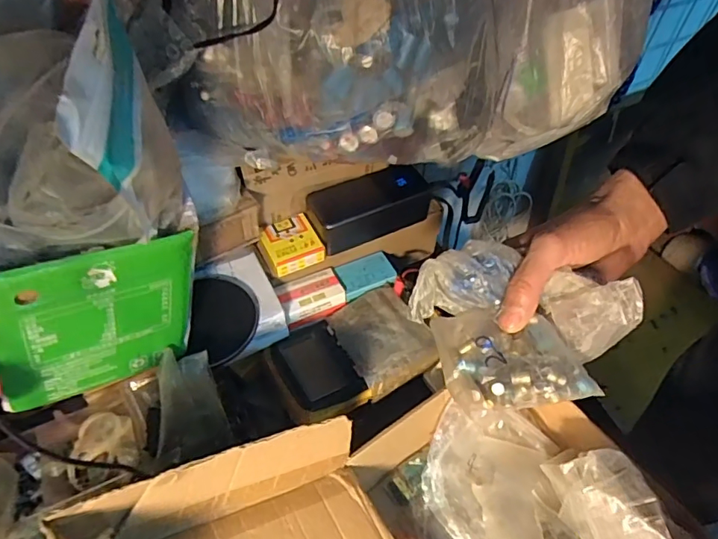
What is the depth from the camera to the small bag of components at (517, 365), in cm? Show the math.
Edges: (430, 320), (603, 393)
True size across the view ≈ 12.7 cm
Size in the image = √((603 − 430)² + (393 − 320)²) = 188 px
Focal length ≈ 500 px
Depth = focal length × true size / size in the image = 500 × 12.7 / 188 = 33.8 cm
